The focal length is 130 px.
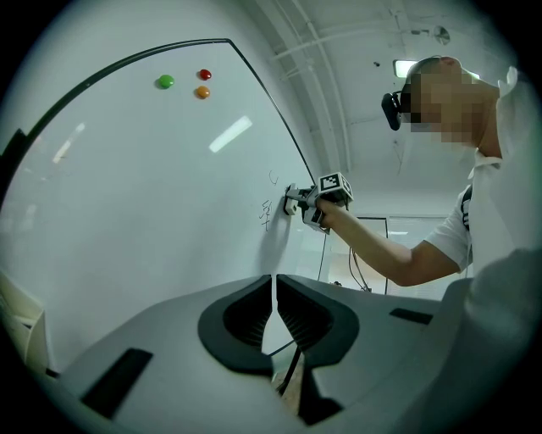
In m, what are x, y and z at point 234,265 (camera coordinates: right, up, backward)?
(-0.084, -0.112, -0.263)

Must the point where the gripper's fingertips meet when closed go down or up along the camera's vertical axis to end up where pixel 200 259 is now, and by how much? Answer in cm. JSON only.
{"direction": "down", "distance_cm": 2.7}

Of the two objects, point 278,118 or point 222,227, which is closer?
point 222,227

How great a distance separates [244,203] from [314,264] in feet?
2.12

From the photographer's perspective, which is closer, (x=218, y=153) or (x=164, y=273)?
(x=164, y=273)

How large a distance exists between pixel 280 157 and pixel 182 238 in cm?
39.4

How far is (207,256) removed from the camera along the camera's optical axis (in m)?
0.21

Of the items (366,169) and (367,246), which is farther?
(366,169)

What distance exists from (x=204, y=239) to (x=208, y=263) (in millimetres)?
46

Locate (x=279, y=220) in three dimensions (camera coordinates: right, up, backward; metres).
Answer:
(0.024, -0.020, -0.419)

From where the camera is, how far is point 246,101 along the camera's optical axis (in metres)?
0.29

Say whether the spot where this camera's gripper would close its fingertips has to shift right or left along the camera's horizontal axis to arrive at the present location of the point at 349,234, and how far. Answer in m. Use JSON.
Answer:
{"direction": "right", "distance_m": 0.182}

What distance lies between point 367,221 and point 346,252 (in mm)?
861

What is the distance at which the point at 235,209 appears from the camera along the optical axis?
272 millimetres

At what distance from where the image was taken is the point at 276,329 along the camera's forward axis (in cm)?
38.1

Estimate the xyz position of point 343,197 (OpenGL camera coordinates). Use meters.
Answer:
(0.192, 0.048, -0.318)

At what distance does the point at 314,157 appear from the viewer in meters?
2.22

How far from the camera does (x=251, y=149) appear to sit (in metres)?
0.31

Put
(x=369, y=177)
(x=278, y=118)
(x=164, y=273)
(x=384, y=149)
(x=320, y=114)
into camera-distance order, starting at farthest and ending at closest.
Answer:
(x=369, y=177) > (x=384, y=149) > (x=320, y=114) > (x=278, y=118) > (x=164, y=273)

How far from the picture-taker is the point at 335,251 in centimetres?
265.2

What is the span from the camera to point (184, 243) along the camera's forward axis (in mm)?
182

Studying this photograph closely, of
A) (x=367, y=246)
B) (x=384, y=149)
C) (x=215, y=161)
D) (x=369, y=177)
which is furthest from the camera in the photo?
(x=369, y=177)

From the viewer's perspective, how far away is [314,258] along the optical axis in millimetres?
735

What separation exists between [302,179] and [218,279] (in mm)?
540

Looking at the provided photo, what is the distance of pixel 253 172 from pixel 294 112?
1745mm

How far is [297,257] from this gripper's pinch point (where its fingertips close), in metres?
0.45

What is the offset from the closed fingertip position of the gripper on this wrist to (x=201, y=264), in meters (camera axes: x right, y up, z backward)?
(-0.135, -0.036, -0.095)
